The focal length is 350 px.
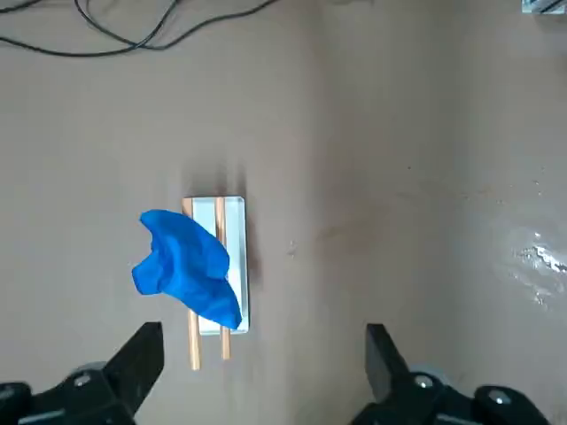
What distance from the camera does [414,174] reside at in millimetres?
604

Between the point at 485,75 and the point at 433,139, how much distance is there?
0.14m

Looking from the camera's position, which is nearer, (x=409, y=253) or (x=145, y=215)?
(x=145, y=215)

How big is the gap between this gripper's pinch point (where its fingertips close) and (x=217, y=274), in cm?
31.9

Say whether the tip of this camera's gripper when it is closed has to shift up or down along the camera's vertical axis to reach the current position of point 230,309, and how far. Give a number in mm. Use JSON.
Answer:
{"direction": "down", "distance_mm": 75}

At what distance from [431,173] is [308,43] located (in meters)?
0.31

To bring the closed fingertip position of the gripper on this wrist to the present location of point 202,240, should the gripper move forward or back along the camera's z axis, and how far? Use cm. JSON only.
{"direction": "forward", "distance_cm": 29.4}

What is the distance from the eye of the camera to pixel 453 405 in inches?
3.63

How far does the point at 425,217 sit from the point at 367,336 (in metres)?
0.53

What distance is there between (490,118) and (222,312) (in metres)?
0.56

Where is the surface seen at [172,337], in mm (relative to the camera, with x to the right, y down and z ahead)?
(-201, 215, 610)

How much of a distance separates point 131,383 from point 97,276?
564mm

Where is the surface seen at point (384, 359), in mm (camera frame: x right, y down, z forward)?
(32, 46, 110)

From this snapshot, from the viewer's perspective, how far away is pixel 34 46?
0.57m

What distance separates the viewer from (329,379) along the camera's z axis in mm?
622

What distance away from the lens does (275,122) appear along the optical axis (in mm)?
593

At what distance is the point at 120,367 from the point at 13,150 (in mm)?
651

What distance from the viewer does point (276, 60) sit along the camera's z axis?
1.927 ft

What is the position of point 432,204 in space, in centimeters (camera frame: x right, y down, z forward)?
(26.2, -2.4, 60.8)

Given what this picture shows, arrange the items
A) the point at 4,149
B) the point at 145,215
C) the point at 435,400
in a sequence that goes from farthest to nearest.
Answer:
the point at 4,149, the point at 145,215, the point at 435,400

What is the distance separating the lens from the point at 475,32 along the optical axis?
594 mm

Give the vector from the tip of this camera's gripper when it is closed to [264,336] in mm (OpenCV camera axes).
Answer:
(-29, 162, 458)

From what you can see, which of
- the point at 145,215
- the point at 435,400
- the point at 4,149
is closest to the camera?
the point at 435,400

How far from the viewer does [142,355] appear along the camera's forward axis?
0.392ft

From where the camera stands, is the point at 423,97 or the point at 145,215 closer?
the point at 145,215

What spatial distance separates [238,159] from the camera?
1.952 ft
